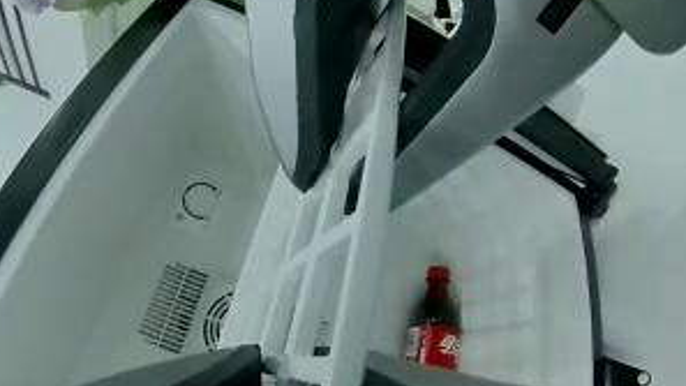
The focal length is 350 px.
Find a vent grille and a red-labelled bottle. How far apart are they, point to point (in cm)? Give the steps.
Vent grille: pixel (165, 329), depth: about 32.8 cm
Red-labelled bottle: pixel (430, 340), depth: about 35.9 cm
Offset in the image plane: about 28.7 cm
Depth offset = 35.9 - 32.8 = 3.1 cm
Distance = sqrt(offset in the image plane^2 + depth offset^2) = sqrt(28.7^2 + 3.1^2) = 28.9 cm
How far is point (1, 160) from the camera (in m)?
2.572
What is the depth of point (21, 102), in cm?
280.7
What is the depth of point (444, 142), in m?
0.093
